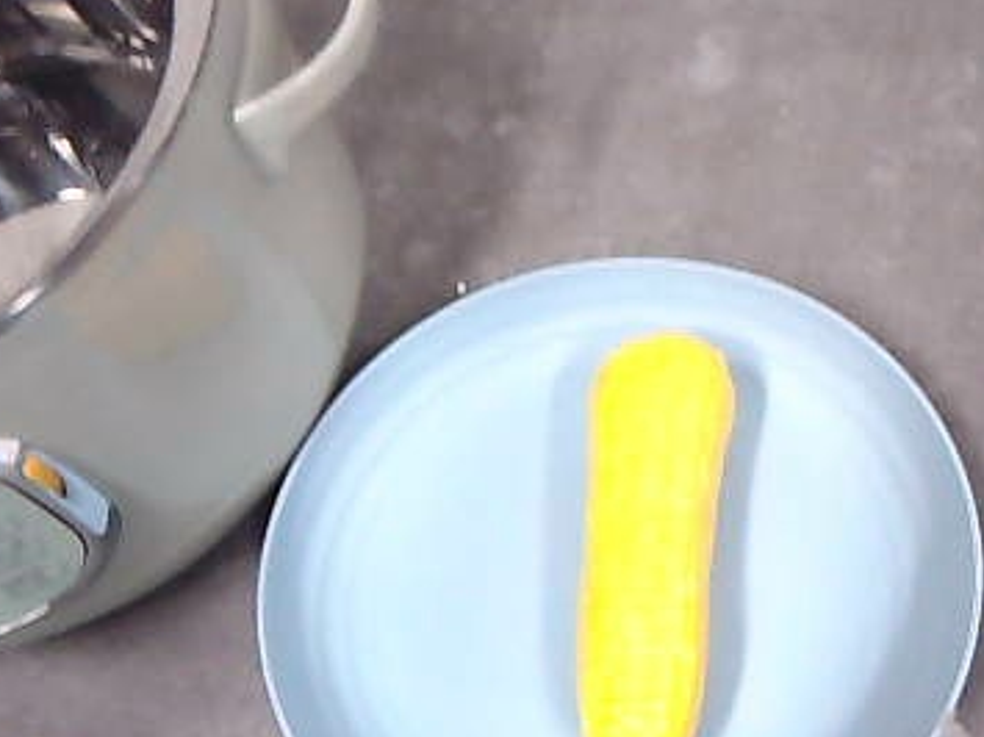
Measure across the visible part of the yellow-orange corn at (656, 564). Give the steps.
Actual size ≈ 3.4 cm
Edge pixels: (583, 561), (711, 567)
Size in the image = √((711 - 583)² + (567 - 561)²) = 128 px
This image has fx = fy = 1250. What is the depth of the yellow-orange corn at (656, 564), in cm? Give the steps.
Distance from the camera = focal length · actual size / size in the image = 1250 · 3.4 / 128 = 33.2 cm
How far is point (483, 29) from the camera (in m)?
0.47
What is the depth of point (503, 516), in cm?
38.1
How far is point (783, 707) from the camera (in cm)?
33.9
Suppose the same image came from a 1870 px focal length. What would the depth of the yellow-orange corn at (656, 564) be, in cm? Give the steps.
Distance from the camera = focal length · actual size / size in the image = 1870 · 3.4 / 128 = 49.7 cm
